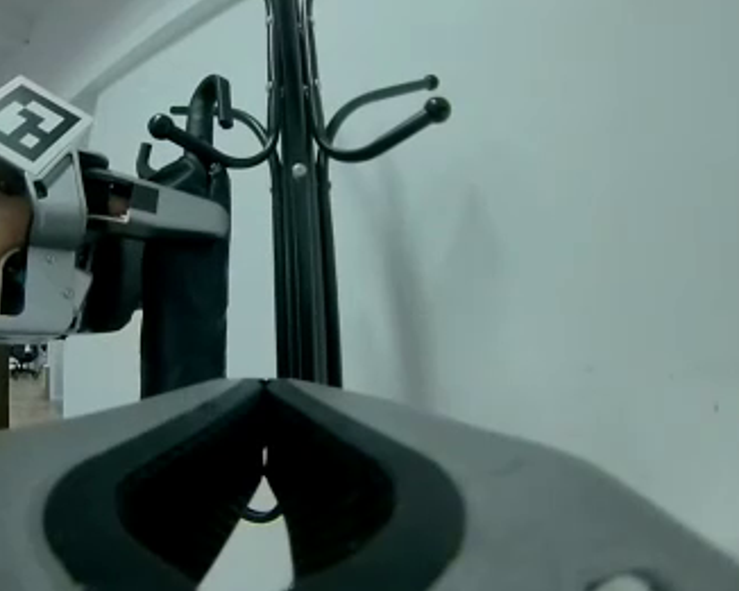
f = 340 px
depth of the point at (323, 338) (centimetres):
28
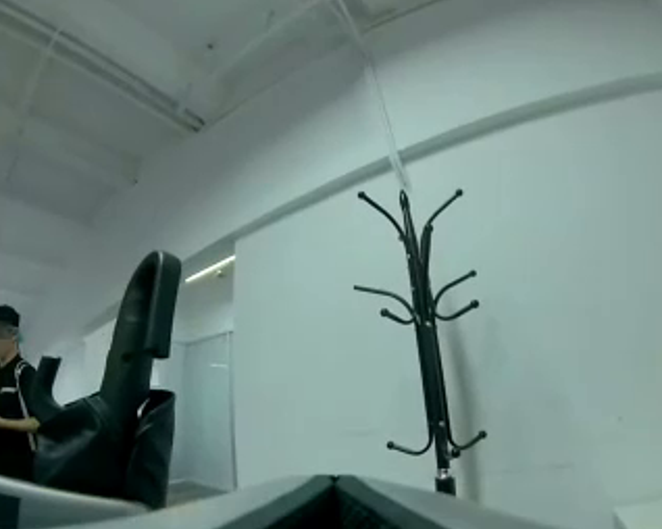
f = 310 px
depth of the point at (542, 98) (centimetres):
107
